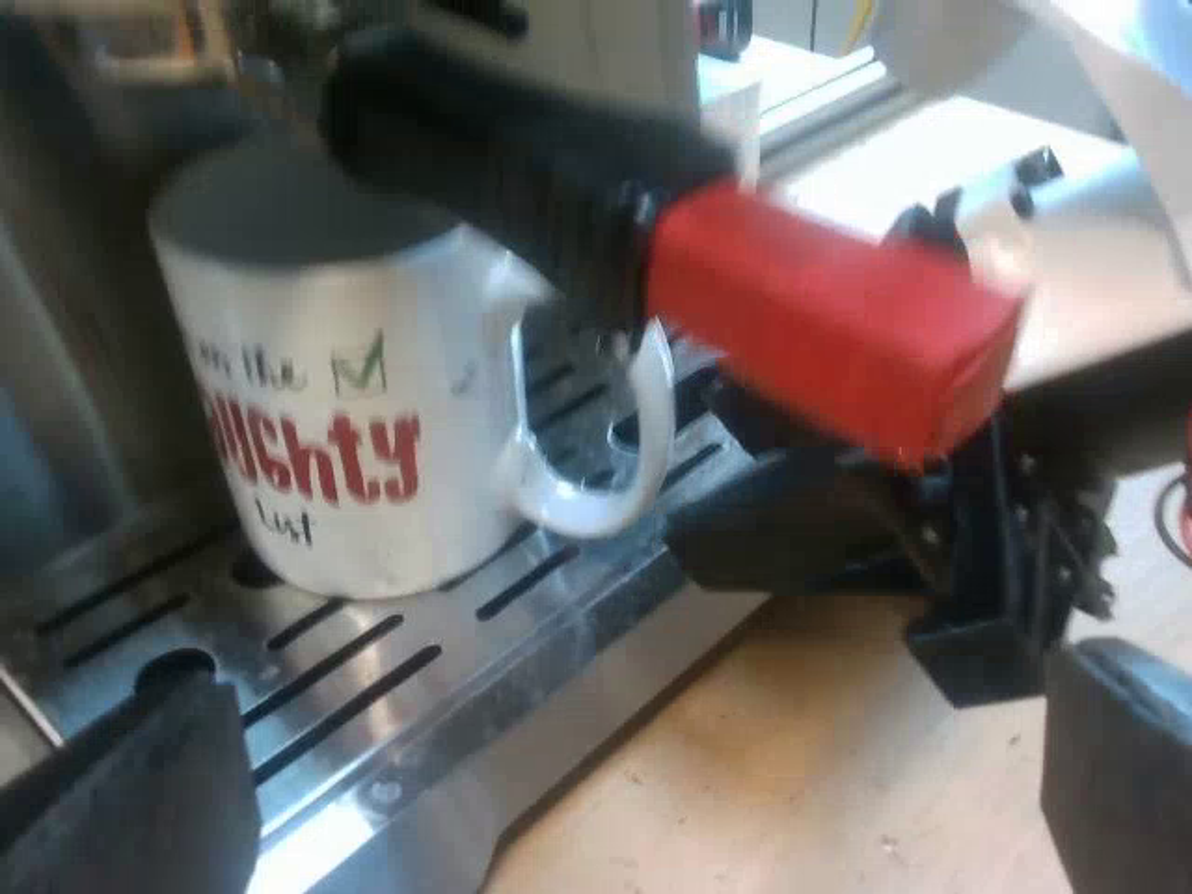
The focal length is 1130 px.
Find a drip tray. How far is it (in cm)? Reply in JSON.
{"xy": [412, 721], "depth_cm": 26.2}
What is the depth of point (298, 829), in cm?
24.0
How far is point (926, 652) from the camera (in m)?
0.197
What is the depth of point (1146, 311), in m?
0.199
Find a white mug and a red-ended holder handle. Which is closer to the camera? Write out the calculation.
White mug: at (349, 317), depth: about 23.8 cm
Red-ended holder handle: at (863, 336), depth: about 13.4 cm
Comparison: 13.4 < 23.8
Answer: red-ended holder handle
